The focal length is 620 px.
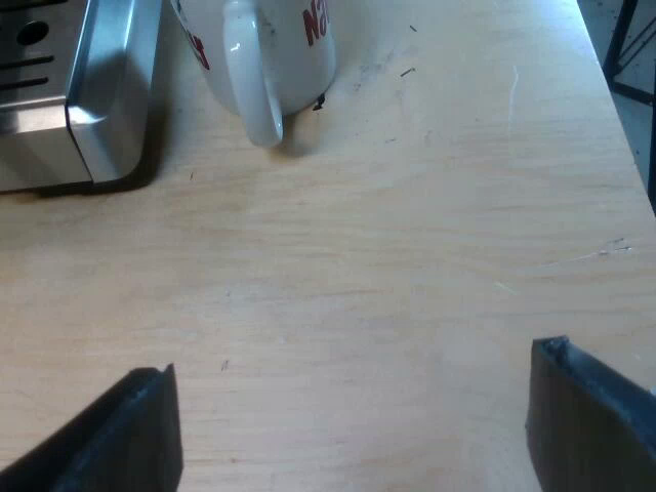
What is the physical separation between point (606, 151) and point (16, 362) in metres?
0.32

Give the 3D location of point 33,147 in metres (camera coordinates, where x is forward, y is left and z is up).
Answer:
(0.325, 0.156, 0.057)

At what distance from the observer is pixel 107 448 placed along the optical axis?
0.264 feet

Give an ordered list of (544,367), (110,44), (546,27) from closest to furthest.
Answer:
(544,367) → (110,44) → (546,27)

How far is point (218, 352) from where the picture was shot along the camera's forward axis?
303mm

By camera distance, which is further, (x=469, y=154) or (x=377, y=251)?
(x=469, y=154)

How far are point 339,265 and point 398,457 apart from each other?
98 millimetres

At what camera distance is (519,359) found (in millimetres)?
282

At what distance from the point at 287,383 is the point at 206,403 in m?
0.04

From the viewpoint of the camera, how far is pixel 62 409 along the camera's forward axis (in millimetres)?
298

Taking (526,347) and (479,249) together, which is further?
(479,249)

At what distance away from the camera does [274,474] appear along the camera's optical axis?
27.1 centimetres

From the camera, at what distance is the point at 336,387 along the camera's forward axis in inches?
11.28

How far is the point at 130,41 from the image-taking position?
34.8 cm

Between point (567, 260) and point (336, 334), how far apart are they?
0.12 m

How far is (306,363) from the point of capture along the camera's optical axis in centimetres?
29.4

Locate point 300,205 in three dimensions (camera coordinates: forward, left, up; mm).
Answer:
(339, 20, 28)

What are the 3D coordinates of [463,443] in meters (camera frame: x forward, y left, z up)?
(0.268, -0.054, -0.079)

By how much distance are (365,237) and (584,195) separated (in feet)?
0.37

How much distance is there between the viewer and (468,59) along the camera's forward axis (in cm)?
37.5

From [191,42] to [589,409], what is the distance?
0.31m

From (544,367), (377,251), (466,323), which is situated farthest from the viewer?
(377,251)

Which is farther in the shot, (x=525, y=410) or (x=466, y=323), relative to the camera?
(x=466, y=323)
